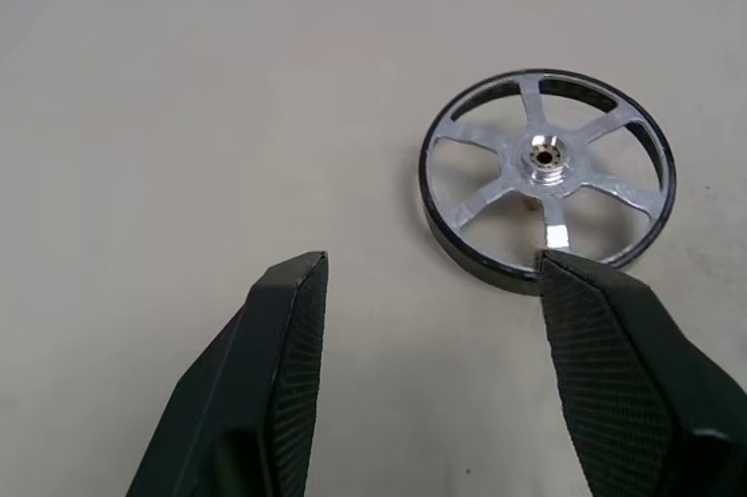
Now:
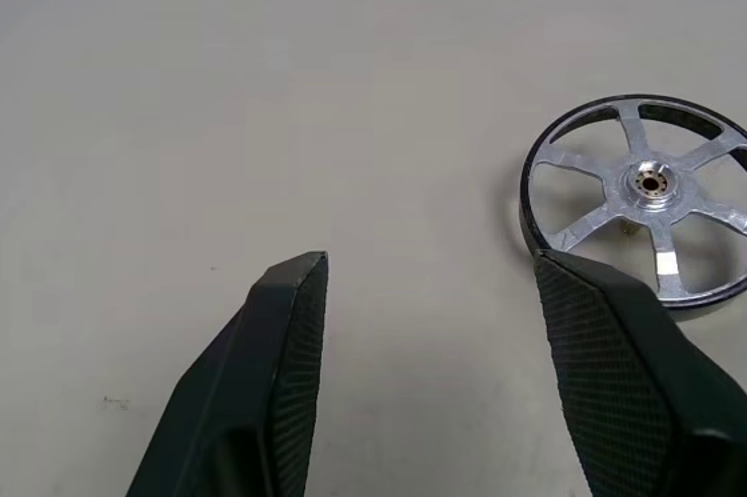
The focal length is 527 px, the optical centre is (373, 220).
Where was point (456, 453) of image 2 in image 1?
[332, 433]
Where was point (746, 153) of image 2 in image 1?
[639, 127]
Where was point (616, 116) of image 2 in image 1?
[519, 91]
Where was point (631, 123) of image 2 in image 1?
[531, 97]
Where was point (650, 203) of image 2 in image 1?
[544, 176]
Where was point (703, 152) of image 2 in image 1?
[597, 126]
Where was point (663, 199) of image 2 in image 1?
[556, 172]
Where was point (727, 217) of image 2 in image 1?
[616, 190]
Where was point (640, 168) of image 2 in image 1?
[534, 142]
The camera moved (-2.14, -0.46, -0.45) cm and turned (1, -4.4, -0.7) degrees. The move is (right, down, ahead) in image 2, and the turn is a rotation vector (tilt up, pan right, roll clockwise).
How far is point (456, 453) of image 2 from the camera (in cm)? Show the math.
Match in image 1: (332, 433)
Lens distortion: small
With the camera's turn undone = (332, 433) rotated by (-1, 4.4, 0.7) degrees = (370, 443)
Shift in x = 370 - 456 = -86 px
Pixels from centre = 370 - 373 = -3 px
Depth = (focal length × move right - pixels from centre × move ahead) / shift = (527 × (-2.14) - (-3) × (-0.45)) / (-86) = (-1127.78 - 1.35) / (-86) = -1129.13 / (-86) = 13.1 cm
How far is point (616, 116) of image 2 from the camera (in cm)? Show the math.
Match in image 1: (519, 91)
Lens distortion: small
With the camera's turn undone = (519, 91) rotated by (-1, 4.4, 0.7) degrees = (564, 100)
Shift in x = 564 - 616 = -52 px
Pixels from centre = 564 - 373 = 191 px
Depth = (focal length × move right - pixels from centre × move ahead) / shift = (527 × (-2.14) - 191 × (-0.45)) / (-52) = (-1127.78 - (-85.95)) / (-52) = -1041.83 / (-52) = 20.0 cm
